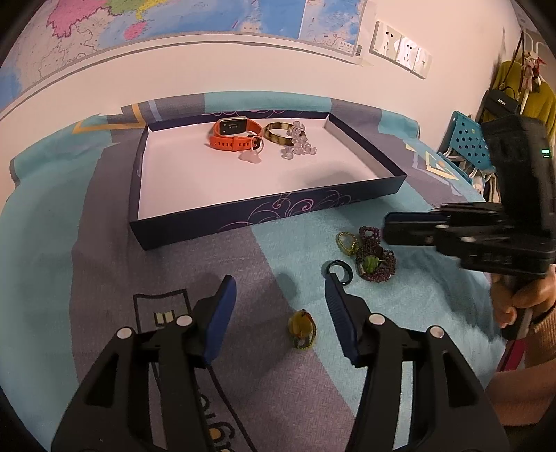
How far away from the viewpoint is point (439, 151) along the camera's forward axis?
2.353 feet

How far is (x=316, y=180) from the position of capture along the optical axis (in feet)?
0.772

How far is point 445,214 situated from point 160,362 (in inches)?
8.84

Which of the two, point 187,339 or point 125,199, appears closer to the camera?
point 187,339

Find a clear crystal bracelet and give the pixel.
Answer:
[298, 146]

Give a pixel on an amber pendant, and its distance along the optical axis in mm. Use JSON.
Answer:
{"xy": [301, 329], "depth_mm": 120}

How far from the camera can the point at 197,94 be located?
11.20 inches

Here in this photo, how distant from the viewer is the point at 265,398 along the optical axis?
0.093 m

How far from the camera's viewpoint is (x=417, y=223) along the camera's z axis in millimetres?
136

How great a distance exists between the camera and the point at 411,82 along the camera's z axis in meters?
0.416

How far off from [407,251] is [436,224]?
0.223 feet

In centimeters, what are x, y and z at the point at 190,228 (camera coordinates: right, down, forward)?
(-6.6, 0.3, 14.8)

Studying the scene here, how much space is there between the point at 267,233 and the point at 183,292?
0.082 meters

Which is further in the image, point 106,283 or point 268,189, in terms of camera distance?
point 268,189

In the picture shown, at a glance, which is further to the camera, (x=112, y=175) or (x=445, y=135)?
(x=445, y=135)

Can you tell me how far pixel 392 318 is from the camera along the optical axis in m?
0.138

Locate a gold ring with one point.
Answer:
(347,241)

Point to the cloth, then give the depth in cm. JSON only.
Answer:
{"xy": [104, 278], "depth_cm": 11.7}

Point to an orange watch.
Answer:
(234, 134)

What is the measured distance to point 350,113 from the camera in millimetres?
417

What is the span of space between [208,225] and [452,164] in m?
0.968

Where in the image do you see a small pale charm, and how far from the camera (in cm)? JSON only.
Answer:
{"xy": [250, 157], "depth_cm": 23.4}

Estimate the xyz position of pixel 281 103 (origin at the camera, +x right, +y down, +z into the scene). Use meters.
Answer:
(0.004, -0.221, 0.346)
